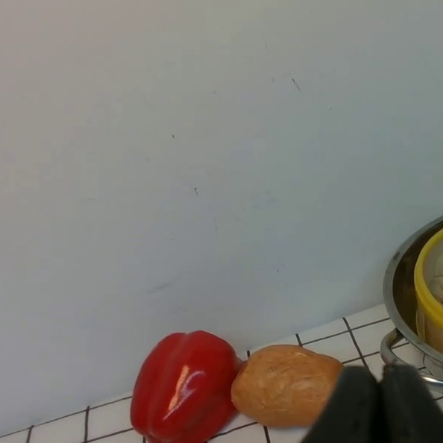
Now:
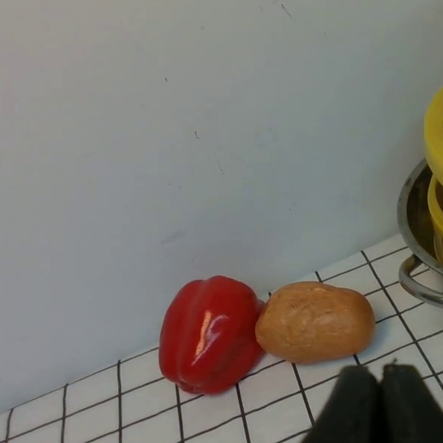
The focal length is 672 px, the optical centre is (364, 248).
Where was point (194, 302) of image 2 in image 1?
[173, 355]
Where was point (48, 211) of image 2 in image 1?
[39, 251]
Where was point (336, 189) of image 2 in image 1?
[325, 255]
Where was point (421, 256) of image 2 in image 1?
[403, 330]
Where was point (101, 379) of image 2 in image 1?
[68, 424]
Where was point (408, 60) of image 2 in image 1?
[406, 141]
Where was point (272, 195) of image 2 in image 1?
[262, 256]
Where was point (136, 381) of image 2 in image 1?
[103, 429]
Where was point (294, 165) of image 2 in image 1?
[287, 228]
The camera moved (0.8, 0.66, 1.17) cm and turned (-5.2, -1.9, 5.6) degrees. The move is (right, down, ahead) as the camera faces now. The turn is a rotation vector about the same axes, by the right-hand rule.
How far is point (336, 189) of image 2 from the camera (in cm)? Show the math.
Match in image 1: (325, 255)
Lens distortion: small
With the camera's turn undone = (325, 255) rotated by (5.2, 1.9, -5.6) degrees = (345, 197)
Disparity in x = 345 − 336 = 9 px, too small to triangulate
Depth by eye ≈ 60.9 cm
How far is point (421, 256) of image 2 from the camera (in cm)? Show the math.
Match in image 1: (403, 330)
Lens distortion: small
With the camera's turn undone = (403, 330) rotated by (5.2, 1.9, -5.6) degrees = (430, 264)
Disparity in x = 430 − 421 = 9 px, too small to triangulate
Depth by eye ≈ 48.8 cm
